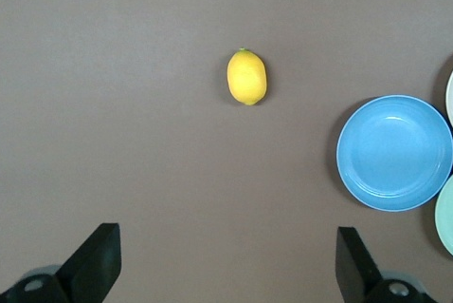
<question>How far are you from the lemon? Measure from the fingertips.</question>
<answer>42.5 centimetres</answer>
